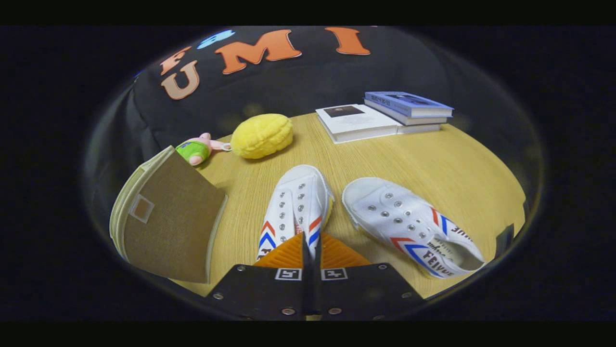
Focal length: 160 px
From the camera, how far is point (420,101)?
Answer: 0.302 m
Which is nearest the camera out of point (268,183) and point (201,252)?
Answer: Point (201,252)
Between point (397,131) and point (283,198), which is at greater depth?
Answer: Point (397,131)
What's the depth to point (408,268)?
Answer: 0.123 m
